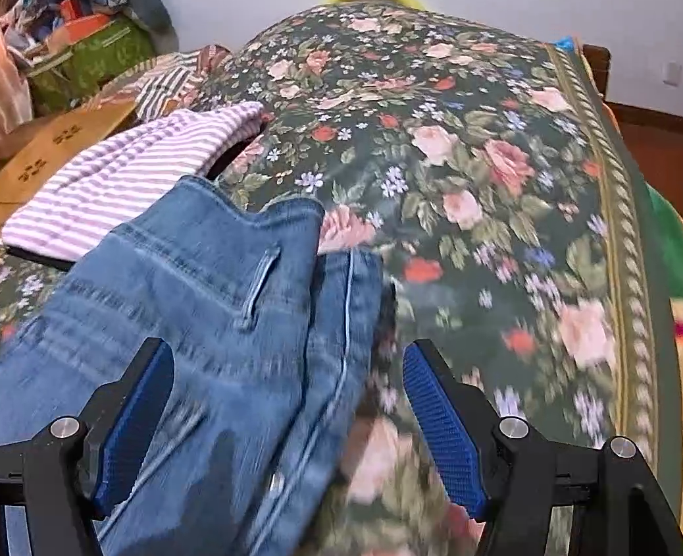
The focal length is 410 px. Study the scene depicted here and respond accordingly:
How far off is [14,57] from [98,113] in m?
1.090

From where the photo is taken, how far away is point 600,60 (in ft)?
2.194

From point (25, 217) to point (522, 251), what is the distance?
547 millimetres

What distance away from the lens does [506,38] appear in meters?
0.500

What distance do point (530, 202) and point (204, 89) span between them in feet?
1.922

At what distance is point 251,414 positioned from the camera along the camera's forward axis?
0.547 ft

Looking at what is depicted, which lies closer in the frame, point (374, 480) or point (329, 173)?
point (374, 480)

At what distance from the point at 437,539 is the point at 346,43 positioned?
2.118 feet

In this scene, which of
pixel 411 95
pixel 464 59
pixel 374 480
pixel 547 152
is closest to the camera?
pixel 374 480

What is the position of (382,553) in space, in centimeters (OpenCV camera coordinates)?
(2.4, 13.0, 16.0)

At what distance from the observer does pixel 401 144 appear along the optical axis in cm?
34.6

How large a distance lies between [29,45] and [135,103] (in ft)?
3.820

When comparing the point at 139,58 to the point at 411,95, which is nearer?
the point at 411,95

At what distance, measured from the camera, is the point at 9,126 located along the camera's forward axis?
1.225 meters

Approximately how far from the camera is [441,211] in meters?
0.324

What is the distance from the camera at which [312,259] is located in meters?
0.222

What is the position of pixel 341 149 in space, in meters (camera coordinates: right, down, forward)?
(0.001, -0.115, 0.354)

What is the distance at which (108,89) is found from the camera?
989mm

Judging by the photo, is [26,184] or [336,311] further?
[26,184]

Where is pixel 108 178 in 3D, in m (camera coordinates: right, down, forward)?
(-0.272, -0.116, 0.412)

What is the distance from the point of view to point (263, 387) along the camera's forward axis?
0.176m

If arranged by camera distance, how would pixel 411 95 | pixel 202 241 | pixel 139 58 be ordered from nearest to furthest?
pixel 202 241 → pixel 411 95 → pixel 139 58

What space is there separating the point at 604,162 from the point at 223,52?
94.8cm
